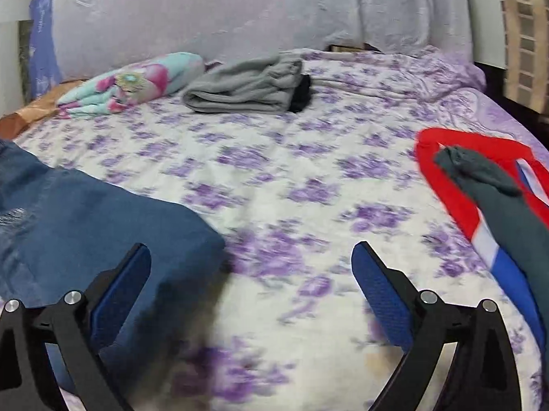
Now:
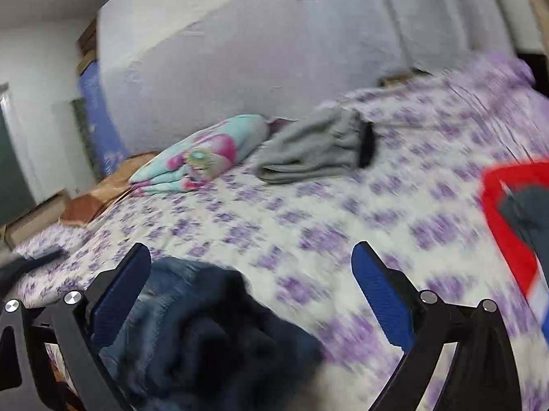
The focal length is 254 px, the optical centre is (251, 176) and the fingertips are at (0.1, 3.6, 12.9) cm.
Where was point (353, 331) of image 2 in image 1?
[269, 242]
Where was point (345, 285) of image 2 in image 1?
[261, 197]
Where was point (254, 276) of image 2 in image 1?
[164, 182]
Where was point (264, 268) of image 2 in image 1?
[175, 176]
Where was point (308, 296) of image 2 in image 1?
[218, 201]
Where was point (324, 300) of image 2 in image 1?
[236, 207]
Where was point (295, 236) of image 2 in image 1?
[213, 151]
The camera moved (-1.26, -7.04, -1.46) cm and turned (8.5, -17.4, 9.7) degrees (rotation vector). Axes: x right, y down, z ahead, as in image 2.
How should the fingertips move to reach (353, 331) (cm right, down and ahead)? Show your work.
Same point in image 1: (269, 242)
Lens distortion: too large to triangulate
Estimated depth ≈ 18.4 cm
Right of the camera ≈ 9.2 cm
Down from the camera ≈ 14.1 cm
From the fingertips = (right, down, depth) − fingertips = (9.2, 14.1, 18.4) − (0.1, 3.6, 12.9) = (9.1, 10.5, 5.5) cm
Between the fingers? no
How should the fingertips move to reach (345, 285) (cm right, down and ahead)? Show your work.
Same point in image 1: (261, 197)
Lens distortion: too large to triangulate
Estimated depth ≈ 24.3 cm
Right of the camera ≈ 10.1 cm
Down from the camera ≈ 11.8 cm
From the fingertips = (right, down, depth) − fingertips = (10.1, 11.8, 24.3) − (0.1, 3.6, 12.9) = (10.0, 8.2, 11.4) cm
Between the fingers? no
